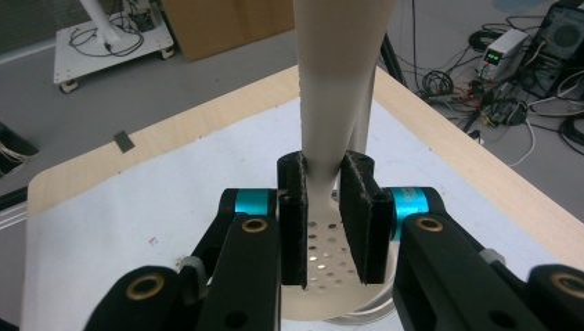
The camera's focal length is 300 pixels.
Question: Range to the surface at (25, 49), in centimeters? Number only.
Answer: 207.5

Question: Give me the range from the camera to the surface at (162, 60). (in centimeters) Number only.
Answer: 183.9

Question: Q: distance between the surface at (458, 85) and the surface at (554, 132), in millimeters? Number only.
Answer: 431

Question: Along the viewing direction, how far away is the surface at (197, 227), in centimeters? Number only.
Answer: 36.0

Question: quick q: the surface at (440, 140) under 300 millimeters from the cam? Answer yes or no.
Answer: no

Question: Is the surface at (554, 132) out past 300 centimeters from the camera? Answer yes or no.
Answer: no

